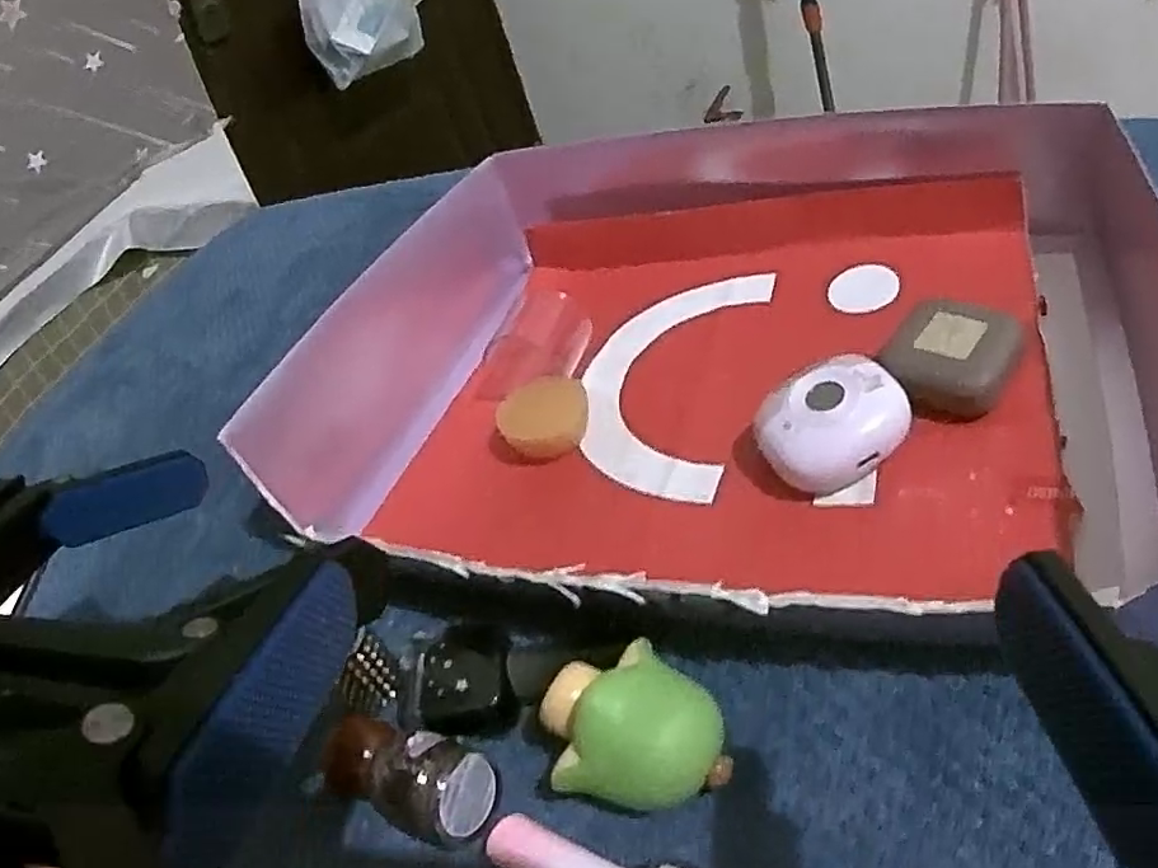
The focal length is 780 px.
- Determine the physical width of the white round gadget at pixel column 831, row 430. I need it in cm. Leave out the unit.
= 5.1
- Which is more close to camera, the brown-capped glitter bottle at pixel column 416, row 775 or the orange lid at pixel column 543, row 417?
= brown-capped glitter bottle
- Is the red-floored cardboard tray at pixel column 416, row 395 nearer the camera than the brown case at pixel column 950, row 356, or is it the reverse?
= brown case
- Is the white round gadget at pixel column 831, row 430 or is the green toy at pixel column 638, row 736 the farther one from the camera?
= white round gadget
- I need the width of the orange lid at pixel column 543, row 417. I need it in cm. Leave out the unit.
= 3.7
